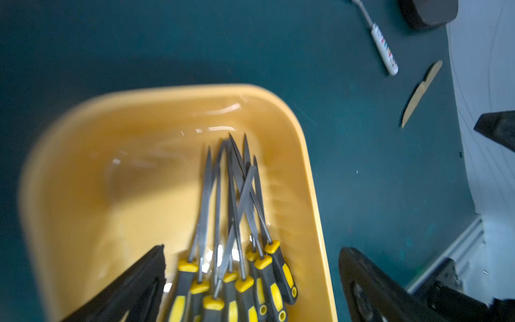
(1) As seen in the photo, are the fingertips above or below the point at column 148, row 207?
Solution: Below
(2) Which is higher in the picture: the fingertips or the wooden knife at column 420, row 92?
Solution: The wooden knife at column 420, row 92
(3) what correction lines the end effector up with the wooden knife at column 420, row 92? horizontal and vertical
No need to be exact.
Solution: Right 32 centimeters, then up 3 centimeters
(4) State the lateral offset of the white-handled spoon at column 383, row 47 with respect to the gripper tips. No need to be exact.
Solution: Right 21 centimeters
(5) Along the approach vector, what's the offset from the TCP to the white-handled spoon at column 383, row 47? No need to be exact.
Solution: 28 centimeters
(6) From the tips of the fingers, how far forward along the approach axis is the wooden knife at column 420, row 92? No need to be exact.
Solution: 30 centimeters
